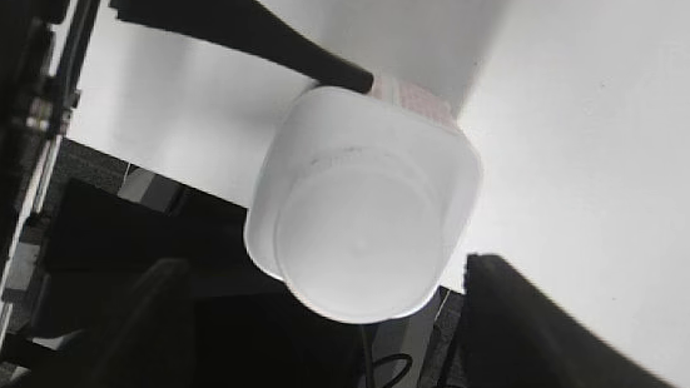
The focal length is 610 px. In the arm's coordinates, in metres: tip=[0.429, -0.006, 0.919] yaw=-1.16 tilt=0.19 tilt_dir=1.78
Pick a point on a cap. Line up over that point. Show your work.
Cap: at (362, 227)
Where the gripper would land: (344, 249)
Gap right in the picture ≈ 0.003 m
Gap up in the picture ≈ 0.005 m
Picture right, in the arm's axes = (cos(yaw), sin(yaw)) = (cos(-1.16), sin(-1.16)) = (0.399, -0.917)
Picture up, in the arm's axes = (-sin(yaw), cos(yaw)) = (0.917, 0.399)
Move = gap right × picture right + gap up × picture up = 0.003 × (0.399, -0.917) + 0.005 × (0.917, 0.399) = (0.006, -0.001) m
Target = tip + move = (0.429, -0.006) + (0.006, -0.001) = (0.435, -0.007) m
Length of the move = √(0.006² + (-0.001)²) = 0.006 m
Lined up to begin with (within 0.02 m)? 0.006 < 0.02, so yes
